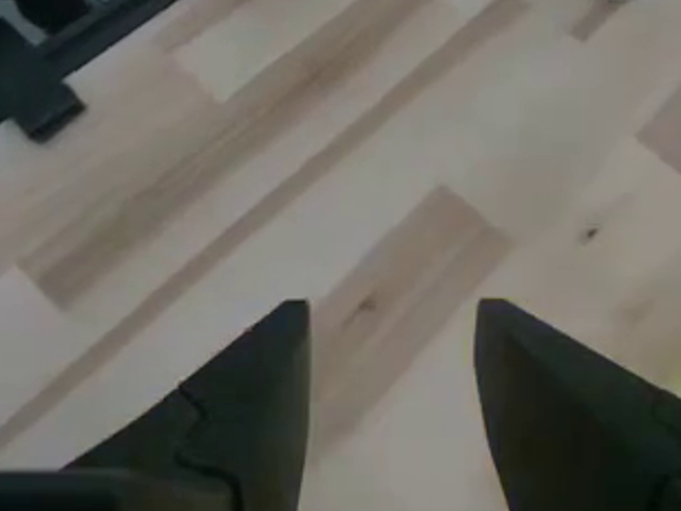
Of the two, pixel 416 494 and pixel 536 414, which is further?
pixel 416 494

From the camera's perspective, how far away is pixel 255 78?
0.971 ft

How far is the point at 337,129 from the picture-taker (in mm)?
289

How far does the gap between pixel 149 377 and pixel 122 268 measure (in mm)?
41

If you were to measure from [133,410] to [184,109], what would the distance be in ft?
0.392

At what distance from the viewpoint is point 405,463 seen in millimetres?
243

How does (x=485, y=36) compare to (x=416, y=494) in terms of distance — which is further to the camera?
(x=485, y=36)

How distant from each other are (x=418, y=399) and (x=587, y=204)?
0.342 ft

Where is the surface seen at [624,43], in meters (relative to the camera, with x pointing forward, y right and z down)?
(0.318, 0.127, -0.095)

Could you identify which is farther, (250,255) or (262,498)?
(250,255)

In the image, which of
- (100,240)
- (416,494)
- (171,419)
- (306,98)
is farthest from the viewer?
(306,98)

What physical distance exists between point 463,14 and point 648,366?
0.167 metres

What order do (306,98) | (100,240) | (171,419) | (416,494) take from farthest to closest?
(306,98)
(100,240)
(416,494)
(171,419)

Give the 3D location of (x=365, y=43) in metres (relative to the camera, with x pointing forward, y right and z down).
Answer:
(0.307, 0.011, -0.092)

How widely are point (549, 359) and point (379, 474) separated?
0.550 ft

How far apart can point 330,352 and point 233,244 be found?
0.177ft

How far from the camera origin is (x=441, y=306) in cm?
26.4

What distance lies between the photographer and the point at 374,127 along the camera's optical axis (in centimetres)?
29.1

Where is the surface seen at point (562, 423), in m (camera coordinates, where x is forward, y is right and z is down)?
(0.077, 0.023, 0.017)

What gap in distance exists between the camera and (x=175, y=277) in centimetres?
26.1

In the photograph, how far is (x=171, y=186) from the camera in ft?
0.900

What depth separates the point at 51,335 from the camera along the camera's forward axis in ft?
0.819

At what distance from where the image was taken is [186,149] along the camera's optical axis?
281mm
